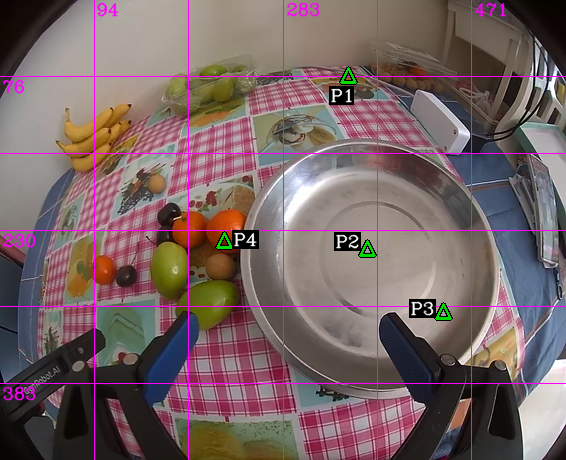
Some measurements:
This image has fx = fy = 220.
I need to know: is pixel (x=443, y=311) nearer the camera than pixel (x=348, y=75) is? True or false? true
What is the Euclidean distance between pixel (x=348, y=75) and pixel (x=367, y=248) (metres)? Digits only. 0.396
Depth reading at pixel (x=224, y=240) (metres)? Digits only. 0.178
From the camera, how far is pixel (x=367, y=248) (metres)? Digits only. 0.190
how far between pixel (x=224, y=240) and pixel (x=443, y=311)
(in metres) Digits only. 0.208
